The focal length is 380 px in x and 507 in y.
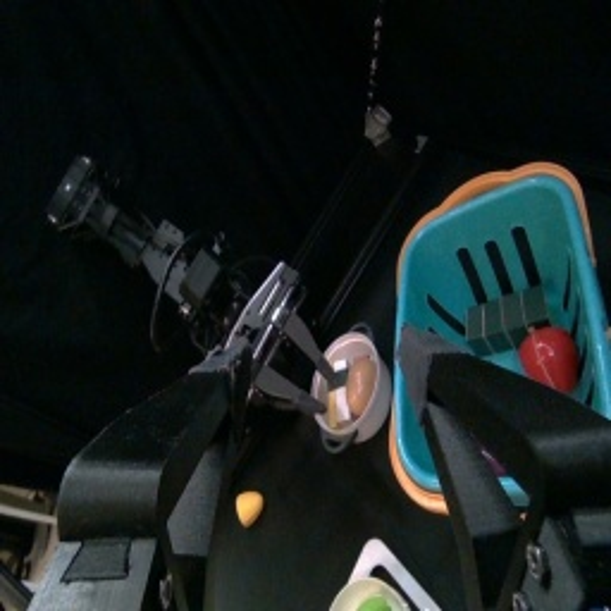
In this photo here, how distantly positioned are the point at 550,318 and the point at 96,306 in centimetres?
65.8

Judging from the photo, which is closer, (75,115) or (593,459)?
(593,459)

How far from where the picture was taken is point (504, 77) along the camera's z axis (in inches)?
19.35

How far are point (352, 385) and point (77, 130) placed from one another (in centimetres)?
51.1

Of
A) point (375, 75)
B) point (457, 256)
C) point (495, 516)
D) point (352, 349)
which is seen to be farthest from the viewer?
point (375, 75)

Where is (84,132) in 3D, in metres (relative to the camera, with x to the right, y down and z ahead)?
(-0.349, -0.201, 0.582)

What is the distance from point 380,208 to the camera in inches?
27.74

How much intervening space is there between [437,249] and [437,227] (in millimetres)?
22

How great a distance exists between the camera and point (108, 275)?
2.068 ft

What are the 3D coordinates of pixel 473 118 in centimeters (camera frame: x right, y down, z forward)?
(26.4, -22.1, 59.1)

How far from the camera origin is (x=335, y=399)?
1.766 ft

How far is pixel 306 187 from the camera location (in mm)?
761

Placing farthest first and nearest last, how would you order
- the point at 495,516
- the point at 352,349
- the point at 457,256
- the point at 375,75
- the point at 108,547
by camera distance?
1. the point at 375,75
2. the point at 352,349
3. the point at 457,256
4. the point at 495,516
5. the point at 108,547

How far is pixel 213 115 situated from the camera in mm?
656

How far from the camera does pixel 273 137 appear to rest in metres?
0.716

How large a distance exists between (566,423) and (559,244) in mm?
374

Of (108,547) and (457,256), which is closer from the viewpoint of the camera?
(108,547)

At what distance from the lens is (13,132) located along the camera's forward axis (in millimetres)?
547

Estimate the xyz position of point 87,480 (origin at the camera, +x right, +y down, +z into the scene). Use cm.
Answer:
(-4.2, 2.5, 7.1)

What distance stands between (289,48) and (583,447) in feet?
2.466

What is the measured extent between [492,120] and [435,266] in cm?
23.5

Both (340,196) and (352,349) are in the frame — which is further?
(340,196)

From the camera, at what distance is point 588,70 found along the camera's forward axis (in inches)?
15.97
